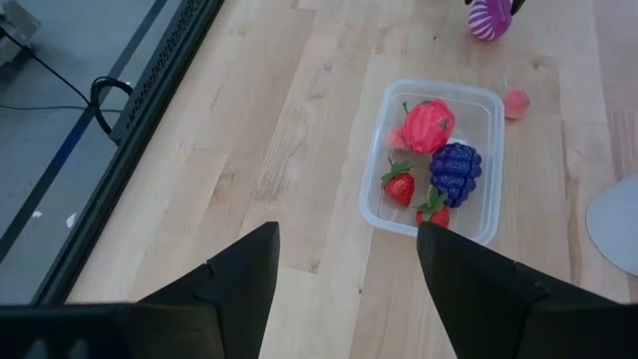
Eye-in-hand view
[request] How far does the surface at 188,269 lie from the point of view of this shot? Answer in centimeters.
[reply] 34.2 cm
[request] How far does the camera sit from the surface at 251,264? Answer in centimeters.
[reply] 7.6 cm
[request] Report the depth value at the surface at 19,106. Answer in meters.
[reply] 1.631 m
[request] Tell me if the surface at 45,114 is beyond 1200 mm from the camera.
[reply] yes
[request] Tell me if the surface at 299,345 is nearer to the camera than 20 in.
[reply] yes
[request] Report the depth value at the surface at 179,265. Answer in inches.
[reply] 13.6 in
